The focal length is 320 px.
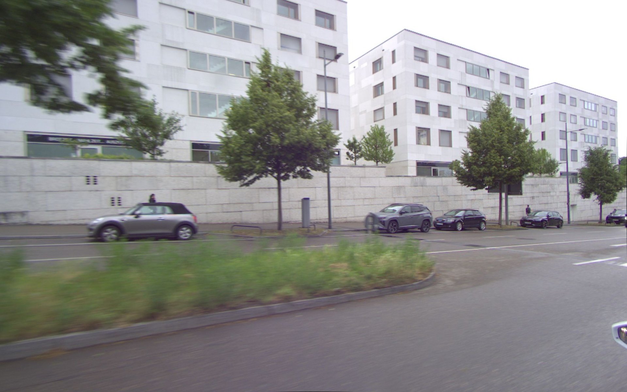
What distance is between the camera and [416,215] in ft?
63.2

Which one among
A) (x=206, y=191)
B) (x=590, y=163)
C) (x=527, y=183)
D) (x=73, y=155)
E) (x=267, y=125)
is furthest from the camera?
(x=527, y=183)

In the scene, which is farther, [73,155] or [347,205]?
[347,205]

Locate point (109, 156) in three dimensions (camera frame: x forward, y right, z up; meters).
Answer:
(17.59, -11.28, 2.22)

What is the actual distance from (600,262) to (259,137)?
12.5 metres

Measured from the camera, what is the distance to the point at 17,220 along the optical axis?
15.7 m

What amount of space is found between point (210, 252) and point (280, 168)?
12788 millimetres

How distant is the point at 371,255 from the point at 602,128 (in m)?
79.7

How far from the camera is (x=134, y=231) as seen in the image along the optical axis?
11889 millimetres

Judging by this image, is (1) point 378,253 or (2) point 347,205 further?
(2) point 347,205

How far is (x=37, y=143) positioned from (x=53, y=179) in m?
5.63

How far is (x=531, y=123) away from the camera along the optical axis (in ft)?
181

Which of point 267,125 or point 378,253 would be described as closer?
point 378,253

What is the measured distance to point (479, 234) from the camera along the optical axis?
59.5ft

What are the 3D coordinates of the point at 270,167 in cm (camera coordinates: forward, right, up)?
(1829, -260, 170)

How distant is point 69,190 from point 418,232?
1925cm

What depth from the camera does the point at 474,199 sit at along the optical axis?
34.1m

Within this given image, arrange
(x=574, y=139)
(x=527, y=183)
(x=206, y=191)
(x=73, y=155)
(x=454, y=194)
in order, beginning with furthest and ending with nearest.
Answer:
1. (x=574, y=139)
2. (x=527, y=183)
3. (x=454, y=194)
4. (x=206, y=191)
5. (x=73, y=155)

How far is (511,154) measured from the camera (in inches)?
913

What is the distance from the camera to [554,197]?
141 ft

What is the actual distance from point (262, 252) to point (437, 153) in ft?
118

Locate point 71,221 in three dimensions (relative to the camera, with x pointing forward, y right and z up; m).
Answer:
(16.56, -12.60, -1.13)

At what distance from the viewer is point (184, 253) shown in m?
5.74
